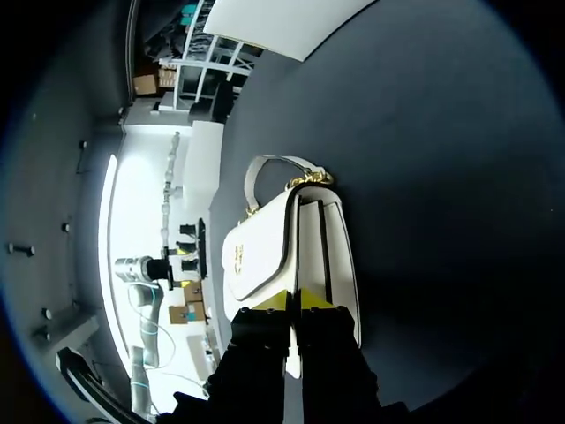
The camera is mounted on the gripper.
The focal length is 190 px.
As far as I can tell, the point at (384,276) is 4.2 inches from the camera.
As far as I can tell, the point at (359,74) is 4.7 inches from the camera.
As far as I can tell, the point at (201,90) is 100.7 inches from the camera.
